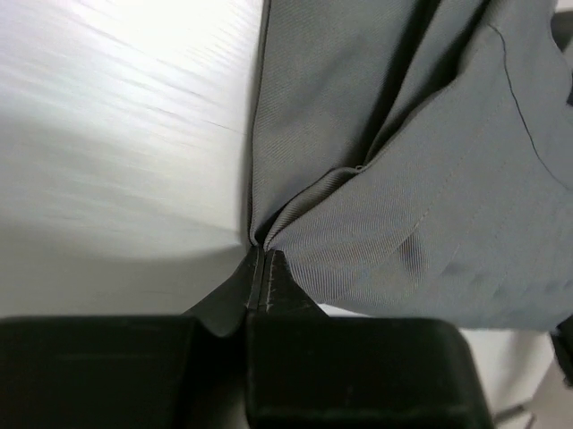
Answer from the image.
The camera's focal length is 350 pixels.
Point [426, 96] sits 176 mm from the camera.
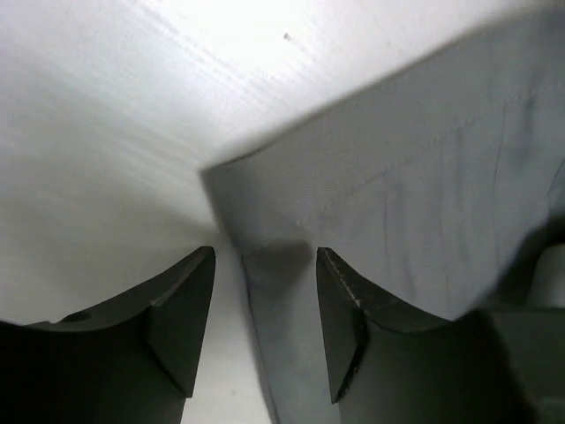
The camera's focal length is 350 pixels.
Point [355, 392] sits 71 mm from the camera.
